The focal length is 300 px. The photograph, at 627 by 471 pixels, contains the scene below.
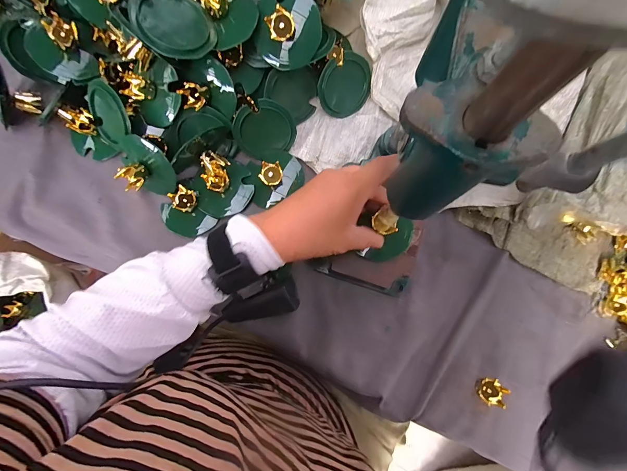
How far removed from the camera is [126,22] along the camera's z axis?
0.27 m

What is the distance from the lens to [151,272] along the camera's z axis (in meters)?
0.24

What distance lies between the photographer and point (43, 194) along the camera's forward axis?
1.235ft

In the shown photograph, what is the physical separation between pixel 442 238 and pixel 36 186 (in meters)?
0.52

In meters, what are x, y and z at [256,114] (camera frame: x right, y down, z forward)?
(-0.067, -0.144, 0.353)

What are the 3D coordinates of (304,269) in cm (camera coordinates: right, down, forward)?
(-1.1, 4.0, 35.6)

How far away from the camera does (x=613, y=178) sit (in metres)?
0.31

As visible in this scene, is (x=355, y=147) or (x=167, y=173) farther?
(x=355, y=147)

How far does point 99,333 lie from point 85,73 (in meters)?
0.36

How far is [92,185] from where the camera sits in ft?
1.27

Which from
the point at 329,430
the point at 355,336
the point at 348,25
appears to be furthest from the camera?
the point at 348,25

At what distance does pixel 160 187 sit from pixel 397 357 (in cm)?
34.4

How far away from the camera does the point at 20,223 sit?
0.39 metres

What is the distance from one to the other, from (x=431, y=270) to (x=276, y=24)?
0.33 meters

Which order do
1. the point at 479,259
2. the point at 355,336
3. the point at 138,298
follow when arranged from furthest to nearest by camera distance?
the point at 479,259 → the point at 355,336 → the point at 138,298

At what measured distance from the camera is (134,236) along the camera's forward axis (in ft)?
1.23

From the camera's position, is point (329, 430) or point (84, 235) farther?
point (84, 235)

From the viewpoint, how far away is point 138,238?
37.5 centimetres

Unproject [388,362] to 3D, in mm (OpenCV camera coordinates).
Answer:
(85, 144, 335)

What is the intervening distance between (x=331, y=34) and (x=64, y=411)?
0.44m

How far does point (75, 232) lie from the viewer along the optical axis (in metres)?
0.39

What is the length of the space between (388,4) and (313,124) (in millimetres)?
175

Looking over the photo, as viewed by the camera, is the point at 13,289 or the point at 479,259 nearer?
the point at 479,259
